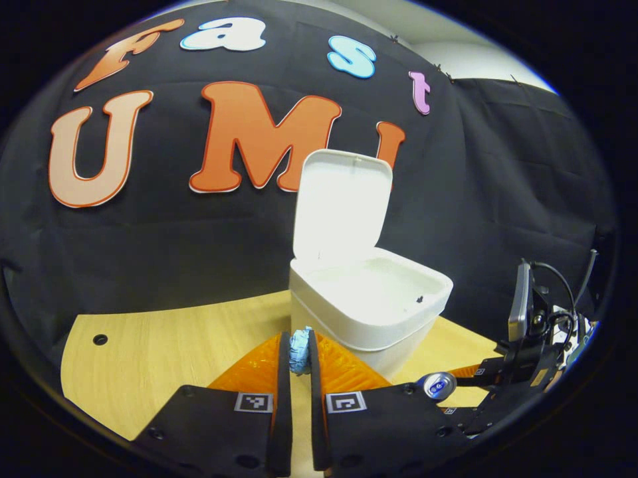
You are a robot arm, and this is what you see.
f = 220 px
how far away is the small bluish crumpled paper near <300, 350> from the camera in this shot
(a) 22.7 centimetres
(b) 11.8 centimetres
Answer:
(b) 11.8 centimetres
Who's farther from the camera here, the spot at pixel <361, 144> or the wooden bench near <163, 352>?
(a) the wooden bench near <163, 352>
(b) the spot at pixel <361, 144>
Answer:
(b) the spot at pixel <361, 144>
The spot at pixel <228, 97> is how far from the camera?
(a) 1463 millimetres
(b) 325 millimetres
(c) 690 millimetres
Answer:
(b) 325 millimetres
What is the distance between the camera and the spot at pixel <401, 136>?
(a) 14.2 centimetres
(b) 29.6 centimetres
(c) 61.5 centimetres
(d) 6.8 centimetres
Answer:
(c) 61.5 centimetres
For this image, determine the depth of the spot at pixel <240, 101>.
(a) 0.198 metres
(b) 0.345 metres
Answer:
(b) 0.345 metres
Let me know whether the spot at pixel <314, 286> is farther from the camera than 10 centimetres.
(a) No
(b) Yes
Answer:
(b) Yes
